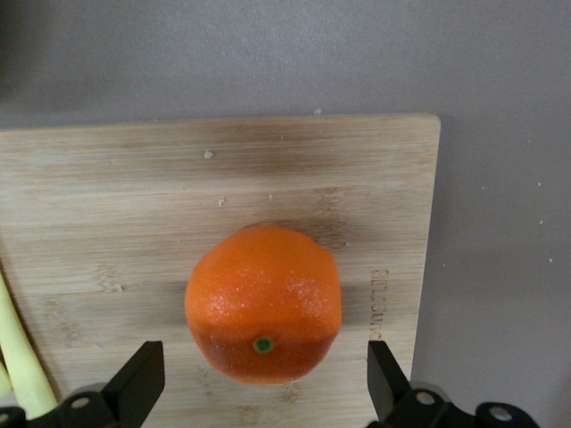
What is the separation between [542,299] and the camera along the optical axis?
226mm

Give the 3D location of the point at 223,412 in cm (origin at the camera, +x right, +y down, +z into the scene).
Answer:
(-4.3, 13.1, 23.0)

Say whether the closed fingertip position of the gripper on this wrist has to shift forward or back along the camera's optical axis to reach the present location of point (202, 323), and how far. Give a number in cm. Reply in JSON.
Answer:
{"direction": "back", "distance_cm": 2.2}

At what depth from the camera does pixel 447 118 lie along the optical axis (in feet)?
0.60

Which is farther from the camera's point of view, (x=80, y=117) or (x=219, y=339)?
(x=80, y=117)

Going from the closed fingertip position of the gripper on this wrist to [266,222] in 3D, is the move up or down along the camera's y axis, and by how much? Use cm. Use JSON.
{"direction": "up", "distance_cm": 6.0}

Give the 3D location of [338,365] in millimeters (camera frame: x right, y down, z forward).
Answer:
(32, 94, 219)

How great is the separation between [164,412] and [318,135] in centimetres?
20.4

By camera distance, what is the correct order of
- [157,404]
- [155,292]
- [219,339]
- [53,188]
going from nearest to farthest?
[219,339]
[53,188]
[155,292]
[157,404]

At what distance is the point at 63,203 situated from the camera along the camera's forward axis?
0.17 metres

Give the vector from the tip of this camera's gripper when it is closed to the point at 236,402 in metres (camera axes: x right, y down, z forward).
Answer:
(-0.024, 0.060, 0.063)

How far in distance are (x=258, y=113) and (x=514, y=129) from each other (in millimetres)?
138

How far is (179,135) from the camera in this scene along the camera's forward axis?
0.17 metres

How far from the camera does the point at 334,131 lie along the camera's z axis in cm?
16.8

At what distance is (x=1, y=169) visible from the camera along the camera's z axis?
0.17 metres

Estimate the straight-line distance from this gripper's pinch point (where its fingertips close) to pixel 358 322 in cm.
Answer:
6.9

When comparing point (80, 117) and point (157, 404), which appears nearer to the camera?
point (80, 117)

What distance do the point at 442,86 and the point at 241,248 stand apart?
131 millimetres

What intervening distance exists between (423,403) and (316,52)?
6.03 inches

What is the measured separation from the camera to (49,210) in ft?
0.57

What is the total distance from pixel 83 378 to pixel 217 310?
14.1 centimetres

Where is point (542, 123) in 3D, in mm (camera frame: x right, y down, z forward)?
(137, -51, 185)

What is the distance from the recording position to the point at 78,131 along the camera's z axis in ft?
0.53

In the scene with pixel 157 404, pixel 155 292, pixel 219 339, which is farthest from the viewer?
pixel 157 404

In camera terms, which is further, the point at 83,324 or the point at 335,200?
the point at 83,324

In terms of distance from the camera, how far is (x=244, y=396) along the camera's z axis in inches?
8.89
